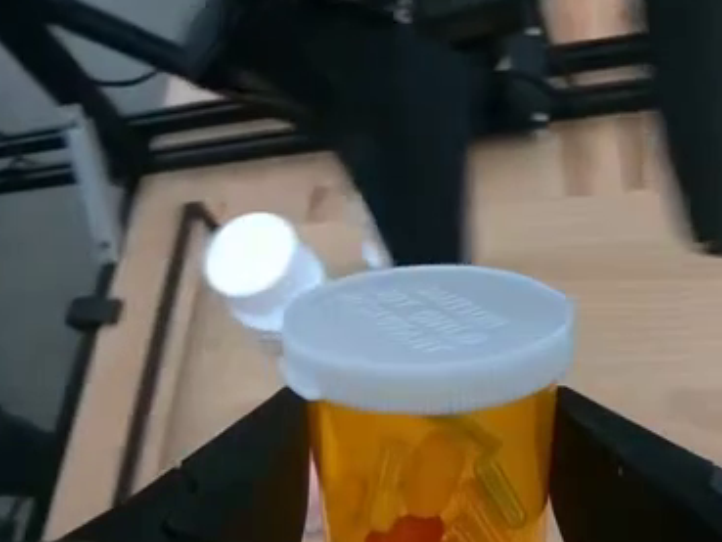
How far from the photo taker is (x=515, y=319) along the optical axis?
0.092 meters

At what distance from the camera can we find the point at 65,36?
1.841 ft

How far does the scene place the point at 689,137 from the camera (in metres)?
0.085

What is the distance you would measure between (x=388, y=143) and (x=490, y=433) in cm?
7.4

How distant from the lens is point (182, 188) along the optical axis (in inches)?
26.23

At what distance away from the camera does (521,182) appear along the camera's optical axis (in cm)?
54.6

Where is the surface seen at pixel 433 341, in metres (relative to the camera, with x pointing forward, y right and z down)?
(0.088, 0.010, 0.010)

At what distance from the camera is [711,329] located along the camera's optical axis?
30.3 cm

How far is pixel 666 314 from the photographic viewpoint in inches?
12.34

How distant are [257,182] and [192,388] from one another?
12.34 inches

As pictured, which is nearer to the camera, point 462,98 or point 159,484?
point 159,484

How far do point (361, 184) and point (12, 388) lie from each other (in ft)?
5.890

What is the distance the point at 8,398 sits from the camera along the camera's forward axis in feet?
5.381

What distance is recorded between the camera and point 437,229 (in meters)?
0.136

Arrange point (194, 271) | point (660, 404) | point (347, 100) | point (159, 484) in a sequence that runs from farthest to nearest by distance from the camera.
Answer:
point (194, 271)
point (660, 404)
point (347, 100)
point (159, 484)

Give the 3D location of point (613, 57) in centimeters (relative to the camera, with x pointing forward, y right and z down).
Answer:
(57.1, 22.6, -19.0)

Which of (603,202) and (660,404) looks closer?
(660,404)

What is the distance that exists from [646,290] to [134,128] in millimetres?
538

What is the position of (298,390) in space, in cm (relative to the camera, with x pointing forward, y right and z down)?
(9.5, -0.9, 1.8)

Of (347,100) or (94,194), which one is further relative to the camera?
(94,194)

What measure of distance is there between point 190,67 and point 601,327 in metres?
0.236

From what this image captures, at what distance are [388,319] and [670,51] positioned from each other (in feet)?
0.176

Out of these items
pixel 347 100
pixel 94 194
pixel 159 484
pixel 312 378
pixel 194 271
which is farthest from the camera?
pixel 94 194
